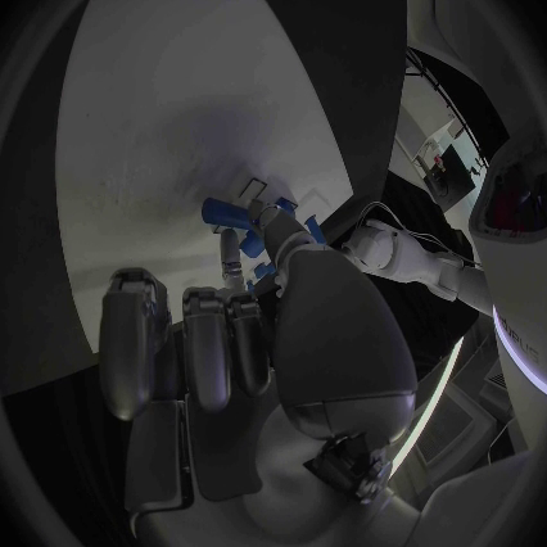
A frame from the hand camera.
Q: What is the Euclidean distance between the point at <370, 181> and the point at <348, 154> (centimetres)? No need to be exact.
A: 19 centimetres
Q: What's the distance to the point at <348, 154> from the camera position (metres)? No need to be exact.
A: 0.19 metres
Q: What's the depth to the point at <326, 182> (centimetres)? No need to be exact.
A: 22 centimetres
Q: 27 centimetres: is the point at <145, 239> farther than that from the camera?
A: no
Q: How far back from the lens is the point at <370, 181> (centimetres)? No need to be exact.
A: 33 centimetres
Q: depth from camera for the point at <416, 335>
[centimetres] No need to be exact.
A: 100 centimetres
